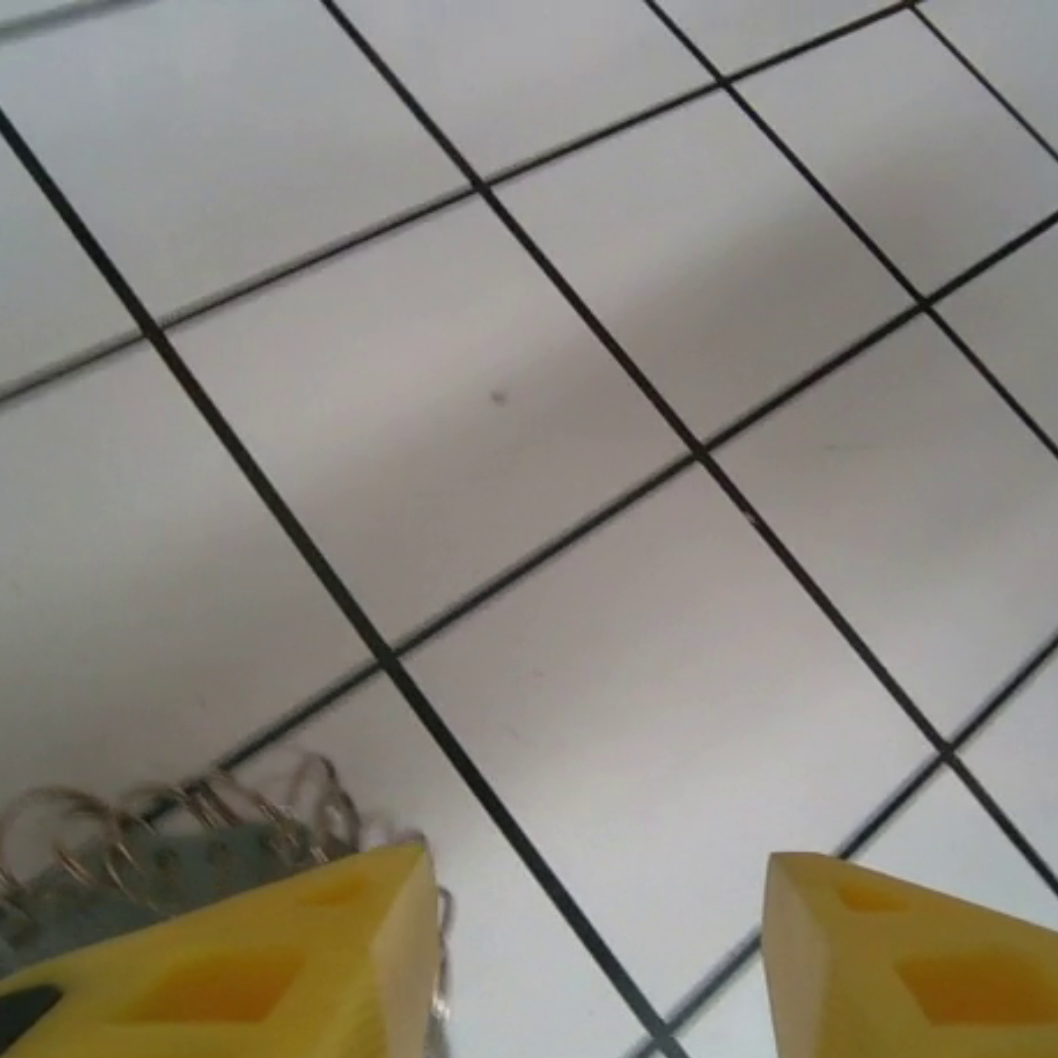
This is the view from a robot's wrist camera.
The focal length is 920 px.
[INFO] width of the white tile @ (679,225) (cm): 9.3
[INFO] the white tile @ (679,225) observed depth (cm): 27.4
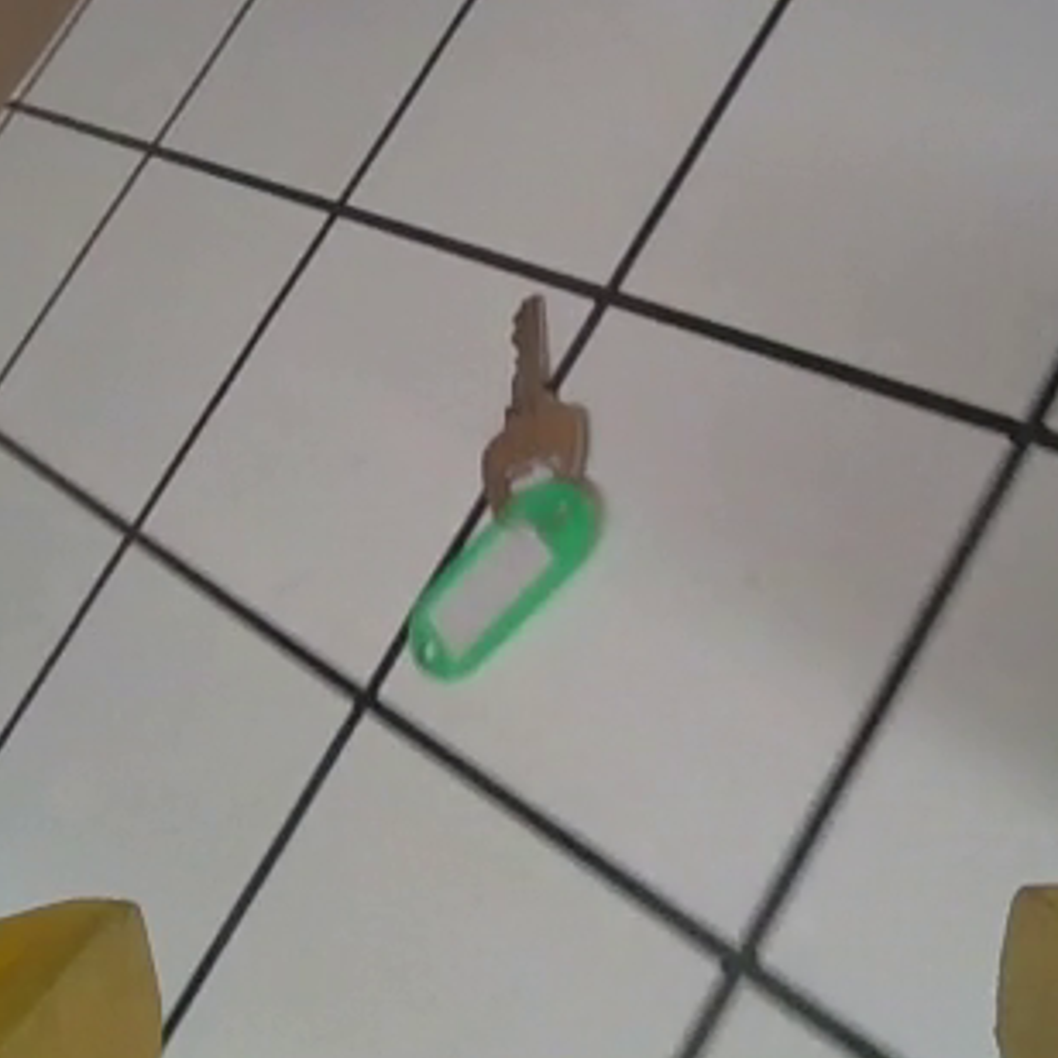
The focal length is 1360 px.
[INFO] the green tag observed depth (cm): 27.5
